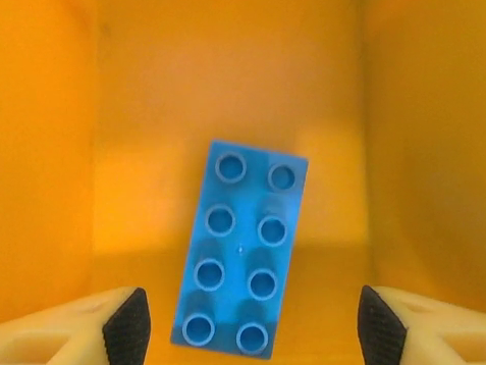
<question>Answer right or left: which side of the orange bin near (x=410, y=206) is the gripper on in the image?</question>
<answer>left</answer>
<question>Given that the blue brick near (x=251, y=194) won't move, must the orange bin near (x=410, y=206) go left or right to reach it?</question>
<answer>left</answer>
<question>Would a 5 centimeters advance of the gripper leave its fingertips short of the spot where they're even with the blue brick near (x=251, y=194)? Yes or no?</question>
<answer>no</answer>
